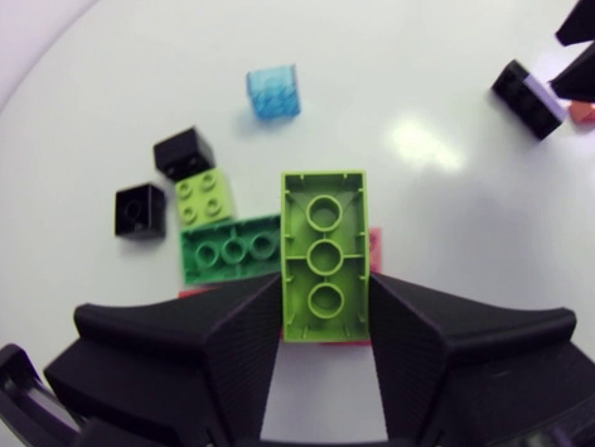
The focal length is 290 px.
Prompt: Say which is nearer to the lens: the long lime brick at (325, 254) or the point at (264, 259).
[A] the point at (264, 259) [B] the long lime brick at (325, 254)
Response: B

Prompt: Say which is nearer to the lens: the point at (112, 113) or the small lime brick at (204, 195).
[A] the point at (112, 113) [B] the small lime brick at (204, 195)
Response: B

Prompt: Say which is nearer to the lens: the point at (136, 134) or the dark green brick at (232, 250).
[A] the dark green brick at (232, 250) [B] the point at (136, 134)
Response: A

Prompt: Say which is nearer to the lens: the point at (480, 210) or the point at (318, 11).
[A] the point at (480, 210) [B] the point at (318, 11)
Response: A

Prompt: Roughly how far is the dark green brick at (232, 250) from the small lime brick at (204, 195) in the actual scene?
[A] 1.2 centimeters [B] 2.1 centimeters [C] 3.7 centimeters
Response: C

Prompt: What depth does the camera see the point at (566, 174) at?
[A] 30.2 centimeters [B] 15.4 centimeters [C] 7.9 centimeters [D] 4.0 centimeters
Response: B

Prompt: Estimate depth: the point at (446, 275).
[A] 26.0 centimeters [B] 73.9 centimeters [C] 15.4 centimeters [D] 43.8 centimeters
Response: C

